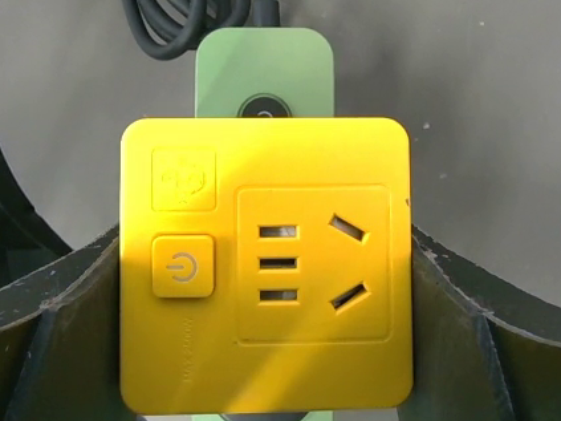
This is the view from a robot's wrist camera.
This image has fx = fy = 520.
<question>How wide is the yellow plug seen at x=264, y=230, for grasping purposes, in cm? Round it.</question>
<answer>It's about 6 cm across.</answer>
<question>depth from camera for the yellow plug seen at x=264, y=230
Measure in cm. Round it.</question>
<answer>It's roughly 10 cm from the lens.</answer>
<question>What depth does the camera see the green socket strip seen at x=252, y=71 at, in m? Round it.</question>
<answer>Roughly 0.17 m.</answer>
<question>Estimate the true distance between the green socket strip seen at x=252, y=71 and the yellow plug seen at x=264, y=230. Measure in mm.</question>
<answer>Best guess: 75 mm.</answer>
